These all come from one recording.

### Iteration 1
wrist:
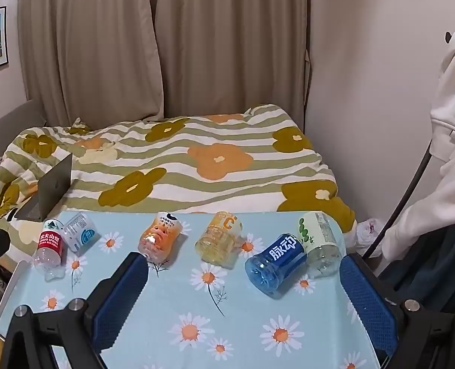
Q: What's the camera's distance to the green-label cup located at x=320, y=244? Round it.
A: ~13 inches
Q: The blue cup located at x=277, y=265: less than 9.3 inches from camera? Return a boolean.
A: false

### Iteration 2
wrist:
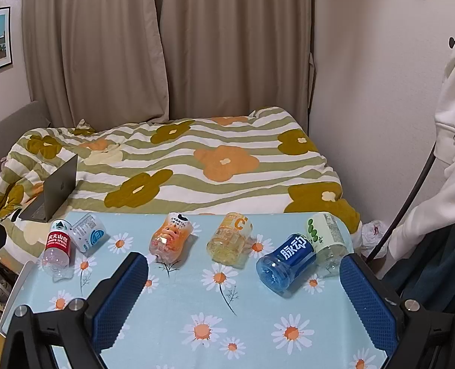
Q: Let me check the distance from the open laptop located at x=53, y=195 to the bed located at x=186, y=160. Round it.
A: ~24 inches
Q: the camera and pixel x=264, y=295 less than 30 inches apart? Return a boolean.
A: true
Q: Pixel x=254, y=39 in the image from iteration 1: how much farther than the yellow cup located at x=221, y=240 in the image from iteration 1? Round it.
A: ~37 inches
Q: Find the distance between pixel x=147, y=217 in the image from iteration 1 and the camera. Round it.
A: ~19 inches
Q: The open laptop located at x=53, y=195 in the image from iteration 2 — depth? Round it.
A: ~30 inches
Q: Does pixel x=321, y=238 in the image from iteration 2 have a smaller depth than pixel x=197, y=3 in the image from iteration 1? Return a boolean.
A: true
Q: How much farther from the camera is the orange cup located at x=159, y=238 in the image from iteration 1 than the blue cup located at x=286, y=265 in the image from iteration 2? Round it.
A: 2 inches
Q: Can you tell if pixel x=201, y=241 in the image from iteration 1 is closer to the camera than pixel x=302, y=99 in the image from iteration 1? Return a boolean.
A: true
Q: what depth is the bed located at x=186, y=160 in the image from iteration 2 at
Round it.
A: ~39 inches
